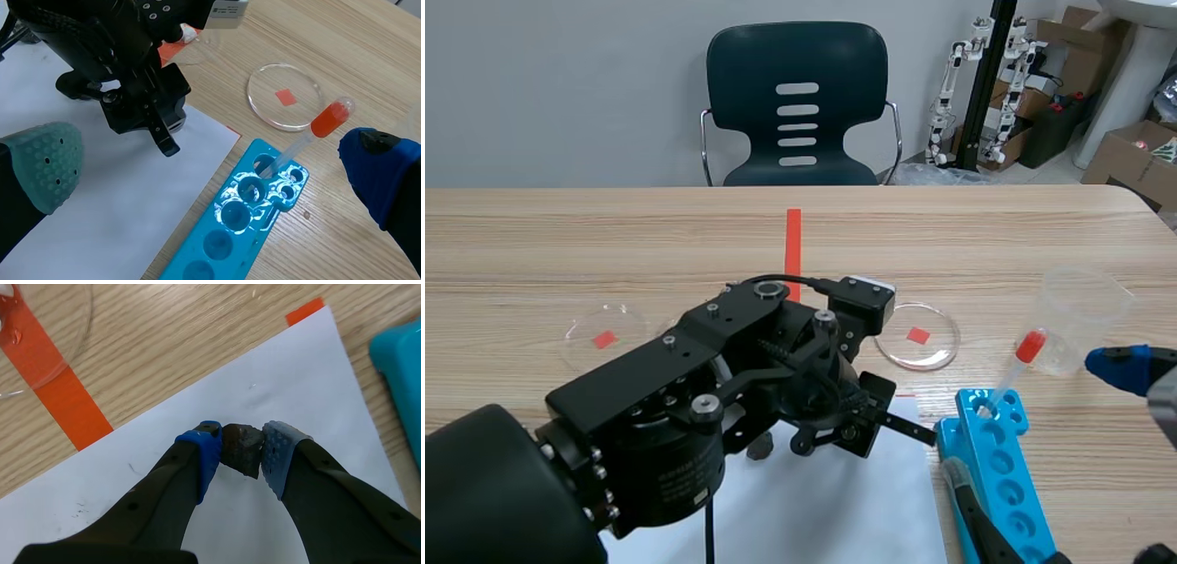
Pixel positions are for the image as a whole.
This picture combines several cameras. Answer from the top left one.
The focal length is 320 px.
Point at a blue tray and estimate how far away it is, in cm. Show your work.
Position in the image: (238, 218)
Endpoints: (193, 230), (249, 268)
Apparent size = √((249 - 193)² + (268 - 230)²) = 68 px
Real size ≈ 5.5 cm
Distance = focal length × real size / apparent size = 320 × 5.5 / 68 = 25.9 cm
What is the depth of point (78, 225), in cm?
25.0
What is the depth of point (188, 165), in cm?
29.9
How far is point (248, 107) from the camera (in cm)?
35.0
